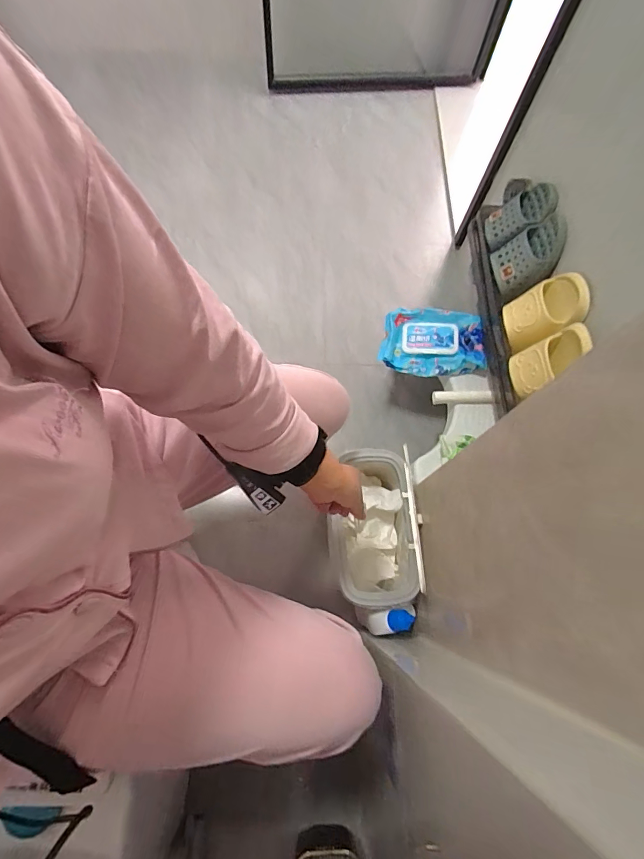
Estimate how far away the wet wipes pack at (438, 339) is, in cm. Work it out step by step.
Edges: (377, 355), (485, 355)
Physical span ~ 23.4 cm
Span in the image = 485 - 377 = 108 px
Focal length ~ 410 px
Depth = focal length * physical span / span in the image = 410 * 23.4 / 108 = 88.8 cm
